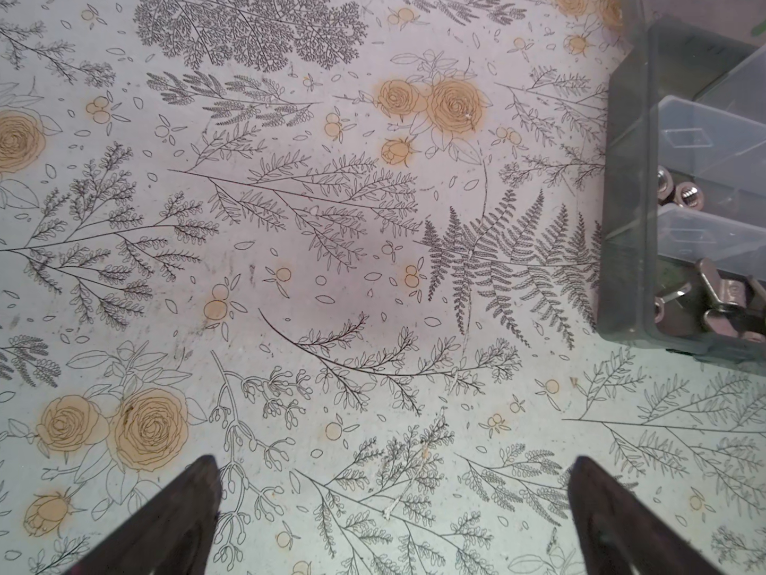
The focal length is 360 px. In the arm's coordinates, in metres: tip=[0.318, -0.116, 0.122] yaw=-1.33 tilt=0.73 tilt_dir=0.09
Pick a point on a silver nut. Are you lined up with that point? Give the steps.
Silver nut: pixel (667, 179)
Spot straight below the gripper: (367, 421)
Offset right in the image ≈ 0.204 m
Offset up in the image ≈ 0.142 m
Image right, in the arm's axes = (cos(yaw), sin(yaw)) = (cos(-1.33), sin(-1.33)) = (0.238, -0.971)
Image up, in the arm's axes = (-sin(yaw), cos(yaw)) = (0.971, 0.238)
Move = offset right · image right + offset up · image up = 0.204 · (0.238, -0.971) + 0.142 · (0.971, 0.238) = (0.186, -0.164) m
New position = tip + move = (0.318, -0.116) + (0.186, -0.164) = (0.504, -0.280) m
Length of the move = √(0.186² + (-0.164)²) = 0.248 m
Lined up (within 0.02 m)? 0.248 ≥ 0.02, so no
